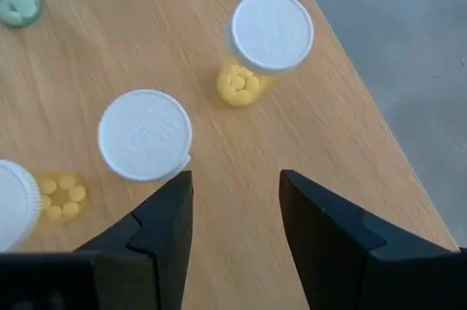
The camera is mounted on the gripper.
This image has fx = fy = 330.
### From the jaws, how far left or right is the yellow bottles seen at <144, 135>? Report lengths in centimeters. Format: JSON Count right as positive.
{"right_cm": -2.9}

